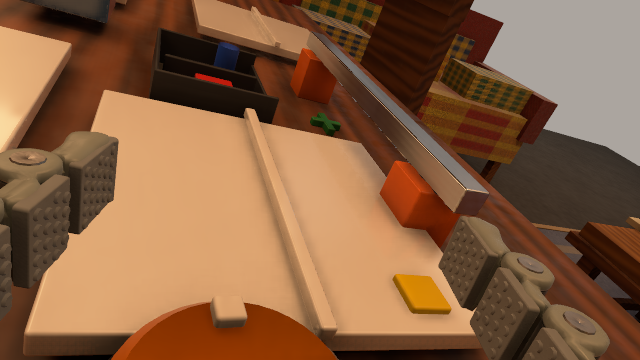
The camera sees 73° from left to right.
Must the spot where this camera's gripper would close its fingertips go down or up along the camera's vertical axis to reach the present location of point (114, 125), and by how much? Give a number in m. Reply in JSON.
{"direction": "up", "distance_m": 0.051}

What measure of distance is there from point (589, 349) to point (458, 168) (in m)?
0.250

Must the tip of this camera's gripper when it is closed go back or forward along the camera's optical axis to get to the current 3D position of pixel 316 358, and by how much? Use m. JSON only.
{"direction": "forward", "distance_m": 0.041}

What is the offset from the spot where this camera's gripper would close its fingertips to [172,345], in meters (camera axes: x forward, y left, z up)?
(0.022, 0.049, -0.056)

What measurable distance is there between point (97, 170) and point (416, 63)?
54.41 inches

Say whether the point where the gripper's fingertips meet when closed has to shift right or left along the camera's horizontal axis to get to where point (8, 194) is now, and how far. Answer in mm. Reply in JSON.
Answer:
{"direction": "left", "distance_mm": 59}

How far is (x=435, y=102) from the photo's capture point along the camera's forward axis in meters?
2.482

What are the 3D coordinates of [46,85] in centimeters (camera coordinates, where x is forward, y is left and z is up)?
(35.0, 22.1, 7.6)

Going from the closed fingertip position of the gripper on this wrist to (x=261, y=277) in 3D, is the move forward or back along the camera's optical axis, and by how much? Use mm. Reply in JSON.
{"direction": "forward", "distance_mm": 94}

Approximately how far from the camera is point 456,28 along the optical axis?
1.308 meters

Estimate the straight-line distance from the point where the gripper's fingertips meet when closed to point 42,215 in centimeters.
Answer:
7.4

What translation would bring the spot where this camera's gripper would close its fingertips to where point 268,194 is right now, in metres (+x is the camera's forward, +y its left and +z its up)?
(0.173, 0.029, -0.002)

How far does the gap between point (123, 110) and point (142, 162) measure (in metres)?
0.081

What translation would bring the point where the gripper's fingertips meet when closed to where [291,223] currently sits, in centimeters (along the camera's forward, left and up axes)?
(13.2, 0.9, -1.9)

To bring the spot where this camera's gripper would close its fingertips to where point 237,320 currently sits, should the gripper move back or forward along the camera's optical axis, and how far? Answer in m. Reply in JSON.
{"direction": "forward", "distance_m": 0.038}

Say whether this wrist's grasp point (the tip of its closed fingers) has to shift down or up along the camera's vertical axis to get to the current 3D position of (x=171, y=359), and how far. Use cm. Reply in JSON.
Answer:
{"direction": "down", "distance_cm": 5.9}

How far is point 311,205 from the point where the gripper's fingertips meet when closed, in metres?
0.181

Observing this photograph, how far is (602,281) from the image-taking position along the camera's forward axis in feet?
7.328

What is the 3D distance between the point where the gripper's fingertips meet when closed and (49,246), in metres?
0.072

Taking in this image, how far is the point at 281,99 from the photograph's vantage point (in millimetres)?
594
